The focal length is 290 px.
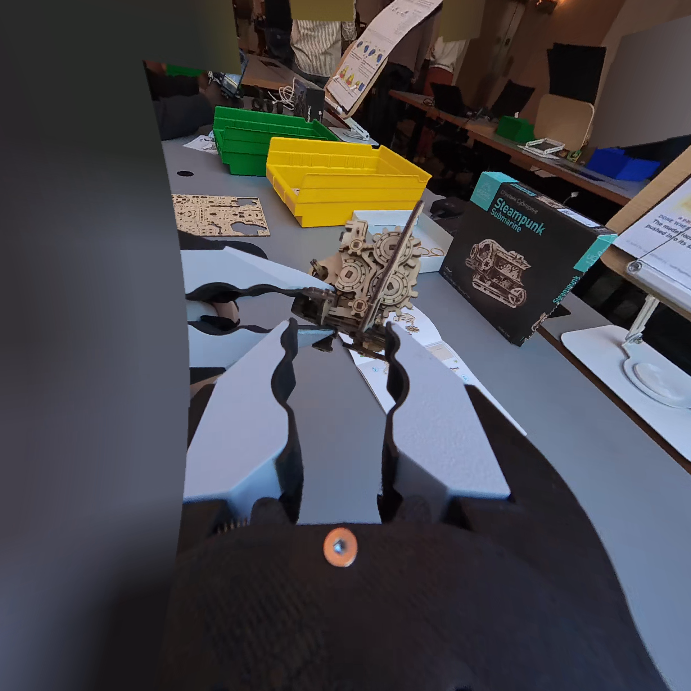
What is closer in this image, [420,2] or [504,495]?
[504,495]

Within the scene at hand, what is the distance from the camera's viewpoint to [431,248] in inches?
23.69

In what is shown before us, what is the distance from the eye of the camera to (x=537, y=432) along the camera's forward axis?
1.086 feet

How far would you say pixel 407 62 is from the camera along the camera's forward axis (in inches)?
122.89

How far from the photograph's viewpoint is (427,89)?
122.86 inches

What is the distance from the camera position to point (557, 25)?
14.991ft

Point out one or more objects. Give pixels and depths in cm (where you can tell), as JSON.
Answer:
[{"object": "light-brown wooden gear model", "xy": [374, 272], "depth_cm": 15.2}, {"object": "punched-out plywood parts sheet", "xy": [220, 215], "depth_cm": 55.3}, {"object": "yellow plastic bin", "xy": [347, 187], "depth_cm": 54.4}, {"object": "dark cardboard kit box", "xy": [523, 261], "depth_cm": 38.8}, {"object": "flat grey table", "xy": [542, 430], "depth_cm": 33.5}, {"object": "green plastic bin", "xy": [261, 144]}]

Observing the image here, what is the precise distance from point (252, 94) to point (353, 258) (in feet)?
5.910

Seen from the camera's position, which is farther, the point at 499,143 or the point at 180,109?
the point at 499,143

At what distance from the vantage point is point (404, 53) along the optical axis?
3090 millimetres

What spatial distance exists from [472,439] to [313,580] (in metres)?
0.049

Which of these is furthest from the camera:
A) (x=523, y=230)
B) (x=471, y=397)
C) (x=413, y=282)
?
(x=523, y=230)

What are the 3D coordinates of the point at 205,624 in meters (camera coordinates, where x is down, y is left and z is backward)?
(0.040, 0.020, -0.042)

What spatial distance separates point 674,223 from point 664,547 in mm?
342

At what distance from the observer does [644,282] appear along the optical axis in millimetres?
343

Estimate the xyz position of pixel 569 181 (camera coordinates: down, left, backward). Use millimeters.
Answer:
(-862, -1180, -1524)

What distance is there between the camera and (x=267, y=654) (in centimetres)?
3.9

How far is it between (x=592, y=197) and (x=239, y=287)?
77.89 inches
